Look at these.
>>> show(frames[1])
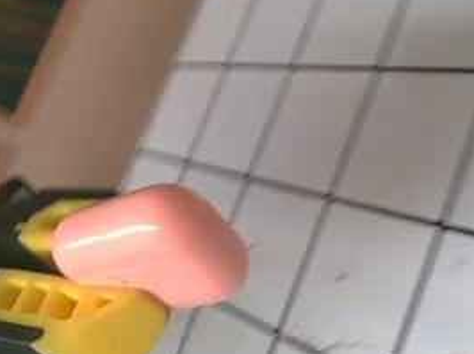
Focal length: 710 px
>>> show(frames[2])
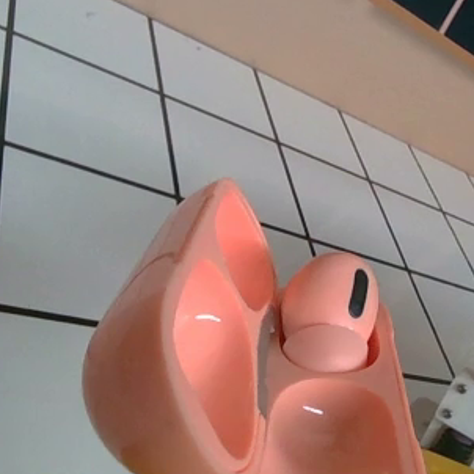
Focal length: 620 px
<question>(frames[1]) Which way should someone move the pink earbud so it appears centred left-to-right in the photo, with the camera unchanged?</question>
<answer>Right.</answer>
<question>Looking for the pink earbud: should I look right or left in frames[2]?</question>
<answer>Right.</answer>
